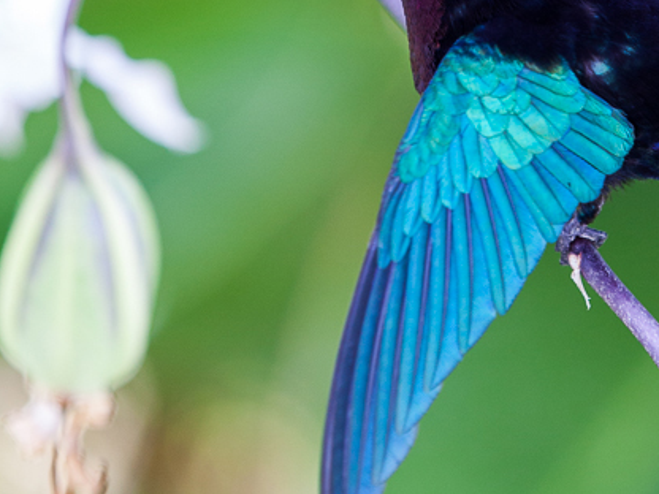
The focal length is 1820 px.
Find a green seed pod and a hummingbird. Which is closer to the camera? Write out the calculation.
Green seed pod: pixel (78, 274), depth ≈ 24.7 cm
Hummingbird: pixel (556, 146), depth ≈ 20.5 cm
Comparison: 20.5 < 24.7
Closer: hummingbird
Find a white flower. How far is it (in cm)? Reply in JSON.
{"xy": [21, 56], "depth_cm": 27.2}
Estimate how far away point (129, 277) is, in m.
0.25
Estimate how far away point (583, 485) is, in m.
0.37
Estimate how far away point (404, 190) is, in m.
0.20
